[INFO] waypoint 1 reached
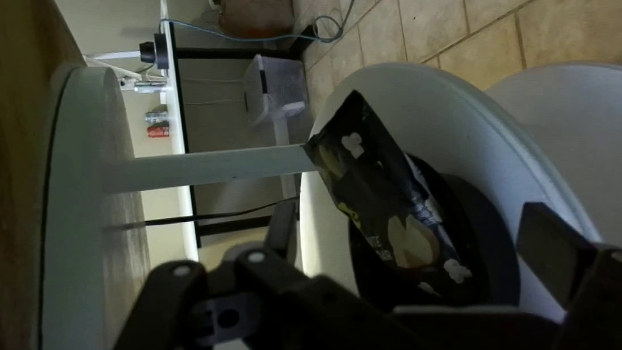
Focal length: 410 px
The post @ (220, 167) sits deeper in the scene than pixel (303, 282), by 12.6 in.
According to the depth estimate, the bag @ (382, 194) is 11.3 in from the camera.
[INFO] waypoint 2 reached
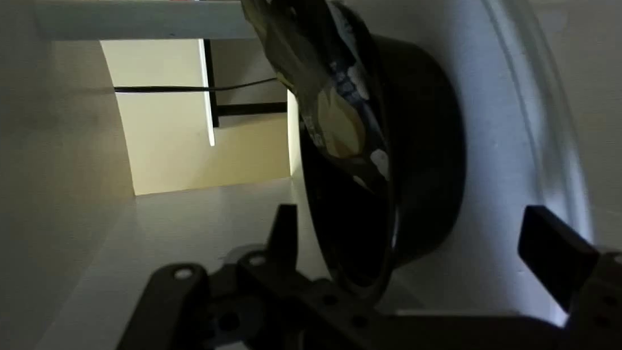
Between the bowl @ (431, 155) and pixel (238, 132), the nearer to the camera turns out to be the bowl @ (431, 155).
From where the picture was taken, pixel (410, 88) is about 7.9 in away.
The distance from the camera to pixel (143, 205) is 22.7 in.
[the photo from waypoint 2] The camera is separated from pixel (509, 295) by 7.6 in.
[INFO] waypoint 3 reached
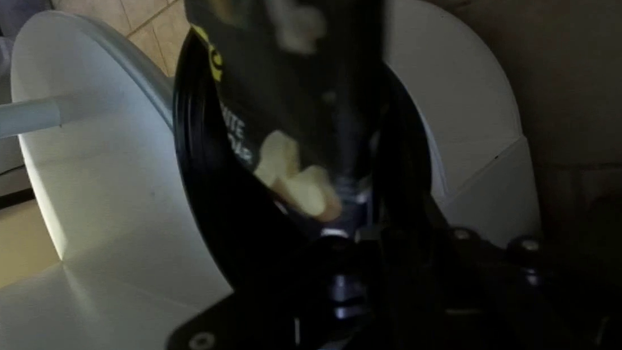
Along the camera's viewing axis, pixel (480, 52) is 26.8 in out.
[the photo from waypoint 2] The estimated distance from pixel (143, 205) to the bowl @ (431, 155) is 18.7 in.
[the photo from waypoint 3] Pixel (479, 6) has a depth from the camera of 28.7 in.
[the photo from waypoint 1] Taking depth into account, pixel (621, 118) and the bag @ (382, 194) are 14.1 in apart.
